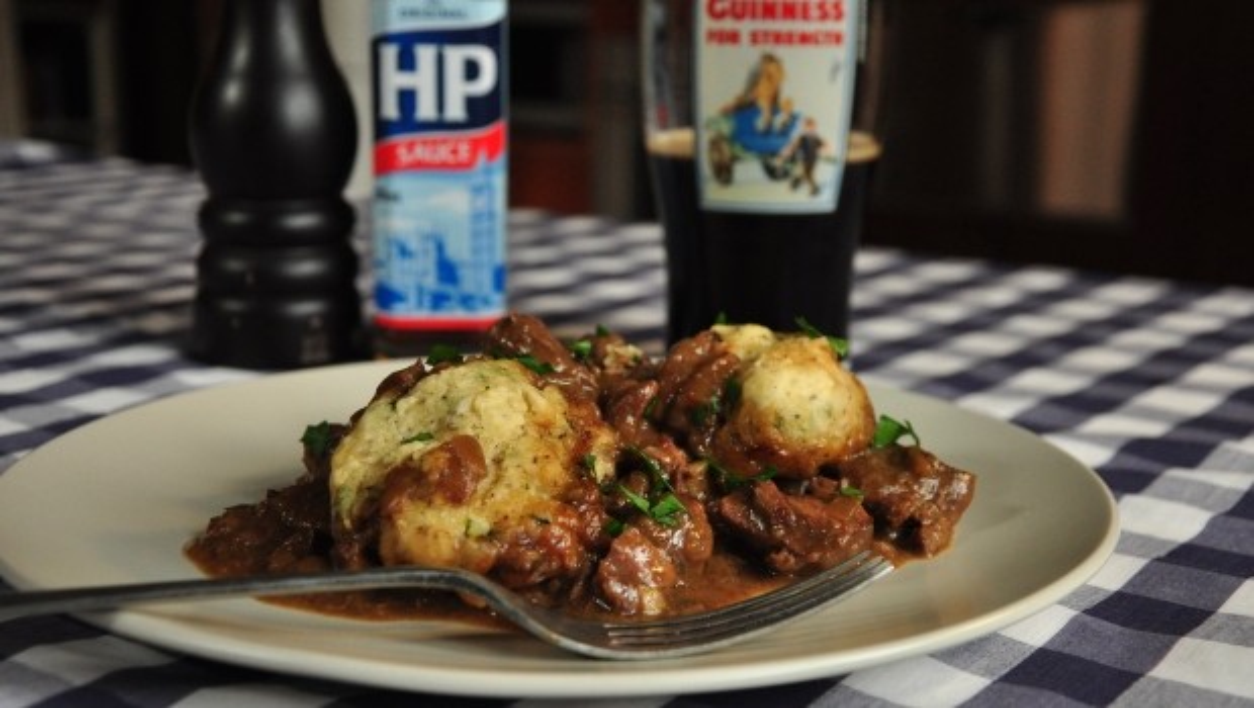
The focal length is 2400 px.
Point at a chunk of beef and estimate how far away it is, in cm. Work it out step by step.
Location: (793, 526)
Edge pixels: (712, 512), (870, 541)
Apparent size = sqrt((870 - 712)^2 + (541 - 512)^2) = 161 px
Actual size: about 3.7 cm
Depth = focal length * actual size / apparent size = 2400 * 3.7 / 161 = 55.2 cm
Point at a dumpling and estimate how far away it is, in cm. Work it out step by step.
Location: (472, 474)
Edge pixels: (330, 474), (611, 474)
Apparent size = 611 - 330 = 281 px
Actual size: about 6.2 cm
Depth = focal length * actual size / apparent size = 2400 * 6.2 / 281 = 53.0 cm
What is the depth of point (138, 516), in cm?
56.4
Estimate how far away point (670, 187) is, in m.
0.776
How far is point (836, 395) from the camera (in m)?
0.580
